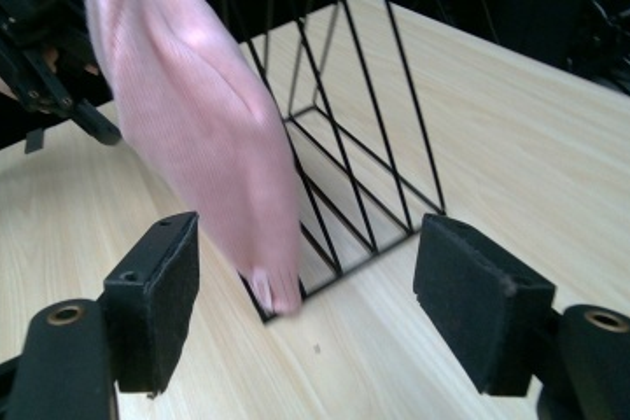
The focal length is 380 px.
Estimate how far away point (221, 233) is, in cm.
21.4
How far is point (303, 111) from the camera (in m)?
0.408
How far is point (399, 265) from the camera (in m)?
0.273
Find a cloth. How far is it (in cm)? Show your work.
Position in the image: (200, 121)
Endpoints: (162, 173), (272, 102)
Size in pixels = √((272 − 162)² + (173 − 102)²) = 131 px
Physical size ≈ 6.5 cm
Distance from the camera = focal length × physical size ÷ size in pixels = 380 × 6.5 ÷ 131 = 18.9 cm
